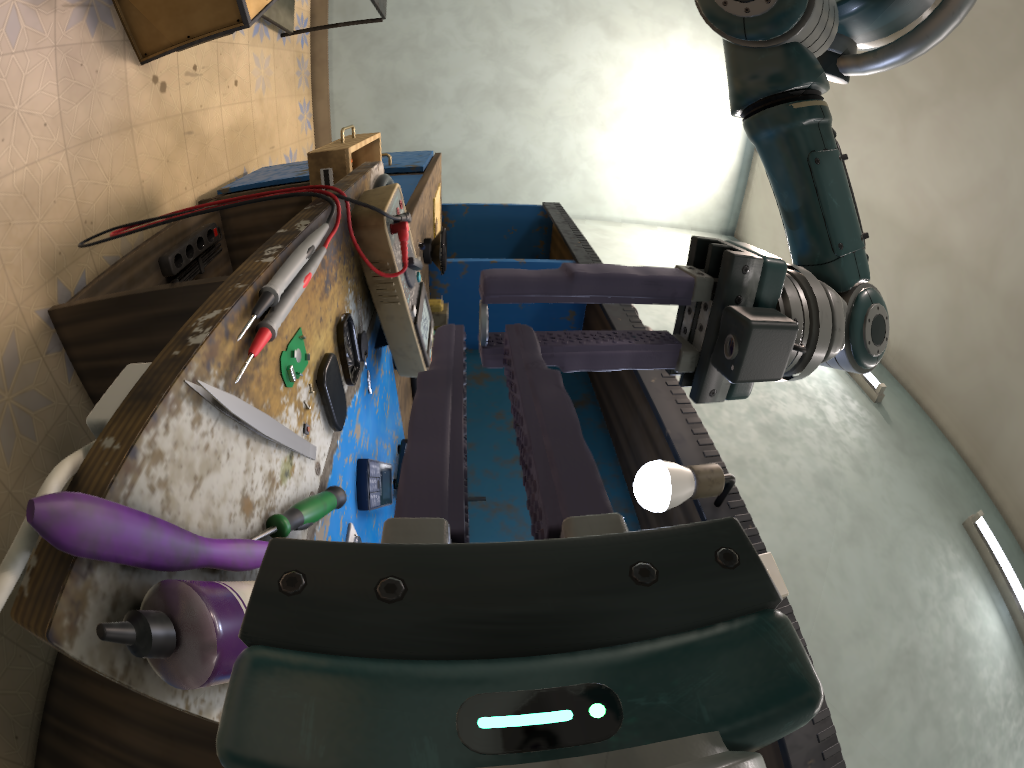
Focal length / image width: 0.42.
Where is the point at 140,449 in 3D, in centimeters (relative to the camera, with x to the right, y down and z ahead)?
(-11.1, 1.9, 9.2)

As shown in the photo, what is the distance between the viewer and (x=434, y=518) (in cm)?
7.5

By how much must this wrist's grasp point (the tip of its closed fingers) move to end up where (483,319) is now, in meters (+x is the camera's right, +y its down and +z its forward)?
(-0.001, -0.011, 0.006)

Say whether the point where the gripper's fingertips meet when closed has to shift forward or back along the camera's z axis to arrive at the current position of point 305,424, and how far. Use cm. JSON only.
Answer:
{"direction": "forward", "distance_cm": 6.5}

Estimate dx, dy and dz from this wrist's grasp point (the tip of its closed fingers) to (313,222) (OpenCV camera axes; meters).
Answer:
(-0.116, -0.088, 0.072)

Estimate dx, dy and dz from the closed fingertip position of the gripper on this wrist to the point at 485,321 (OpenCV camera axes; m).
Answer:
(0.000, -0.010, 0.006)

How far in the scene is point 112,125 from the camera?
53.8 cm

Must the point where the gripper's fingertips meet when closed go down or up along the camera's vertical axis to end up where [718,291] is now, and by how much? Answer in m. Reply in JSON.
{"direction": "up", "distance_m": 0.028}

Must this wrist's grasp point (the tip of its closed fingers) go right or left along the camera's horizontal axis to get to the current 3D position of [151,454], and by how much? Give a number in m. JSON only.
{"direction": "left", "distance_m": 0.100}

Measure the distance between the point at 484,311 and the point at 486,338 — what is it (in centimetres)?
1.1

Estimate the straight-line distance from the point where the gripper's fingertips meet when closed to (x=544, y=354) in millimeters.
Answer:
35

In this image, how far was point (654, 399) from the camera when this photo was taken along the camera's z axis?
24.61 inches

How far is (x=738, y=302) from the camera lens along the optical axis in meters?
0.180

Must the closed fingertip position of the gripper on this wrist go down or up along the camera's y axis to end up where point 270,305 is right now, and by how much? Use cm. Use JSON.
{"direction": "up", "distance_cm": 2.0}

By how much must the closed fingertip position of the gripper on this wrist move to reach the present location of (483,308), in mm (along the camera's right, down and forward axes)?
(-1, -15, 7)

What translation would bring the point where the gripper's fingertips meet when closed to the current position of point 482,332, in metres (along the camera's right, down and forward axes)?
(-0.001, -0.005, 0.007)

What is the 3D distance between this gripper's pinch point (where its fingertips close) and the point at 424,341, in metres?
0.280

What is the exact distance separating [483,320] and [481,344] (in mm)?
12

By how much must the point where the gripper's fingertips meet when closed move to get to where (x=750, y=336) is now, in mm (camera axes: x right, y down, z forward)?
(115, -5, -2)
